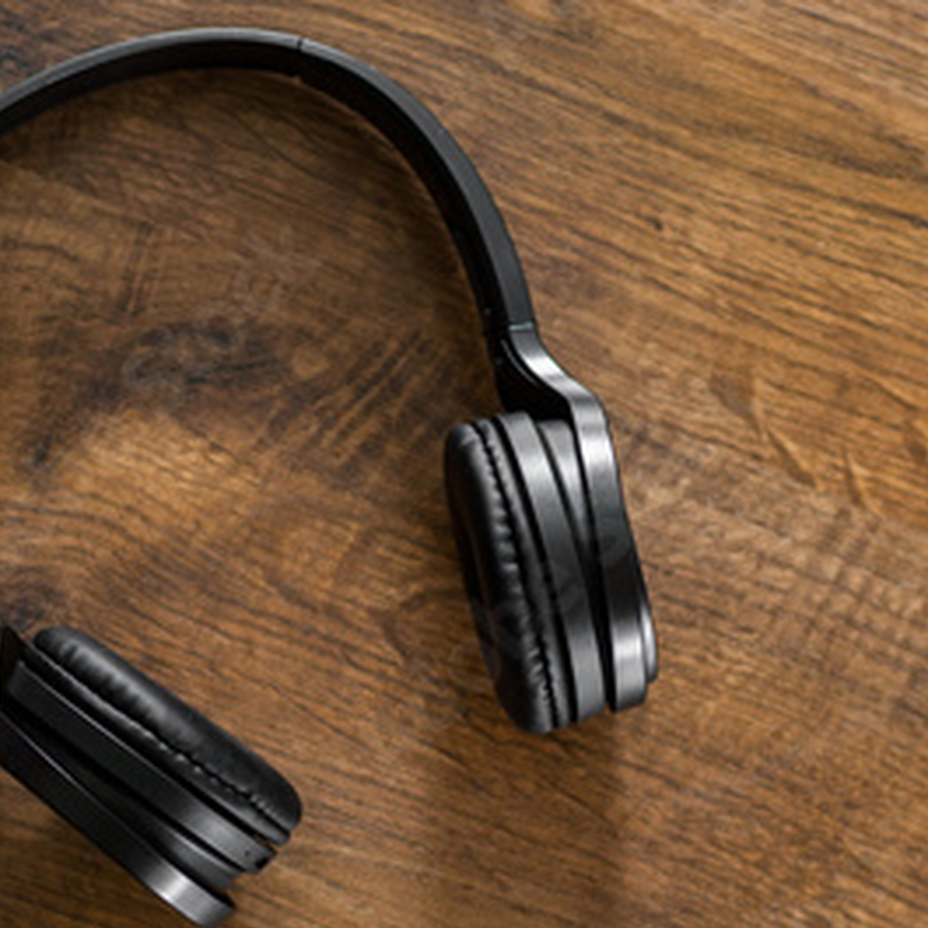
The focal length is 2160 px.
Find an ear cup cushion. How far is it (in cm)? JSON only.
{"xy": [506, 579], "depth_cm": 46.2}
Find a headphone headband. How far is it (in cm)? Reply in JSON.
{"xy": [92, 78], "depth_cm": 50.4}
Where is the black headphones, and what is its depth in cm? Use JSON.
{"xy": [492, 495], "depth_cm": 46.1}
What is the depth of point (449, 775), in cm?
50.7
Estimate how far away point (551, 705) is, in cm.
47.8
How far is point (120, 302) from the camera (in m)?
0.516
